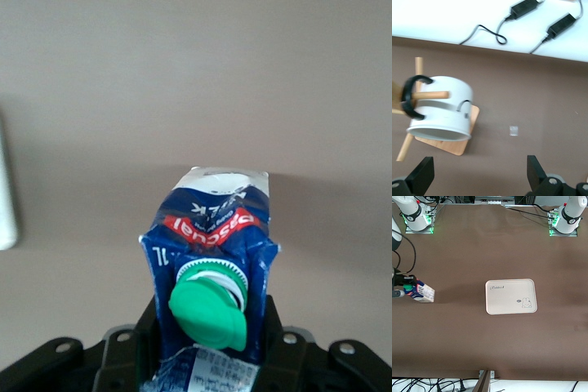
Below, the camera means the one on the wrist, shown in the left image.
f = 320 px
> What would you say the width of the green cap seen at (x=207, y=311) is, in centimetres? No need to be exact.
roughly 3 cm
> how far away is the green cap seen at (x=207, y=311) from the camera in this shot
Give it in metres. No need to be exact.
roughly 0.12 m
